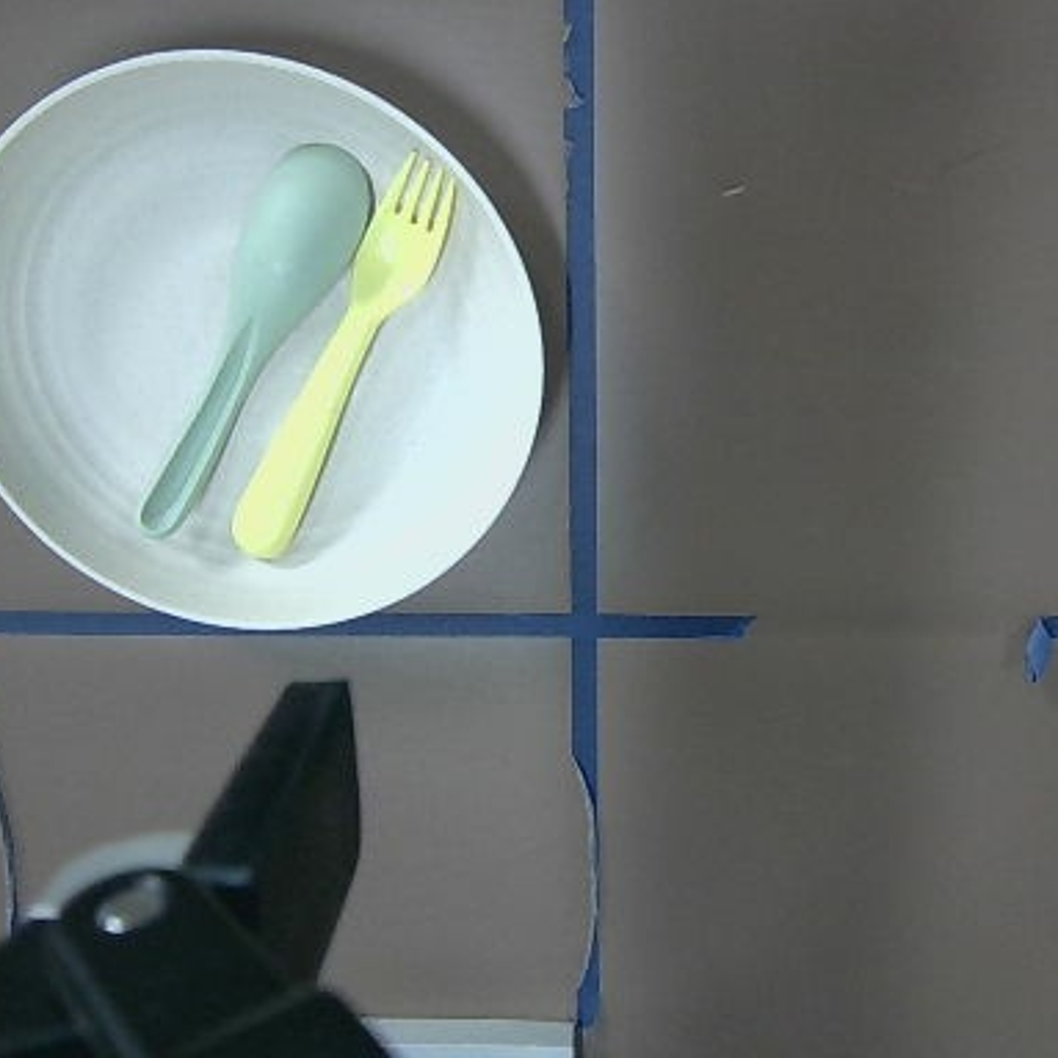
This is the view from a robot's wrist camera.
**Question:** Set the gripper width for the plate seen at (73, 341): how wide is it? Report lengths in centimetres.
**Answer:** 19.7 cm

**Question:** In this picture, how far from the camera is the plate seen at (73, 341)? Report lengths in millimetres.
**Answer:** 441 mm

